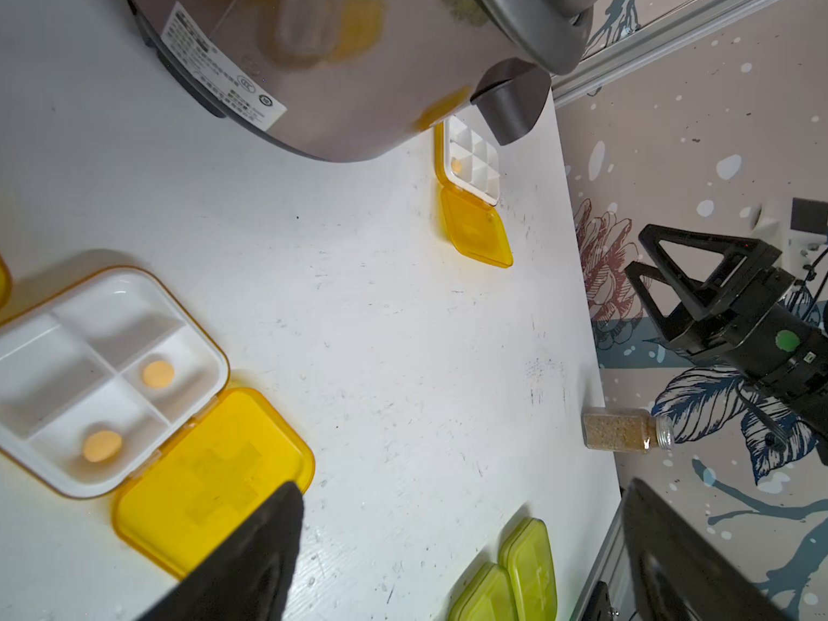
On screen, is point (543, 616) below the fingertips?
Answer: Yes.
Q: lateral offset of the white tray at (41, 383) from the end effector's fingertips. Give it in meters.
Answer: Estimate: 0.154 m to the left.
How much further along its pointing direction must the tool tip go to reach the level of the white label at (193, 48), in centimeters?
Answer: Around 11.8 cm forward.
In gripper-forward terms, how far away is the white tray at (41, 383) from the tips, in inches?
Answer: Around 1.7 in to go.
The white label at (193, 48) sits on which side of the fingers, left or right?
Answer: Left, that's it.
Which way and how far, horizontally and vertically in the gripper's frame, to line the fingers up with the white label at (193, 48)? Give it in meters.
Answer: Shift 0.113 m to the left and 0.103 m up.
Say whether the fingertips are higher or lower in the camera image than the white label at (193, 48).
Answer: In the camera image, the fingertips appear lower than the white label at (193, 48).
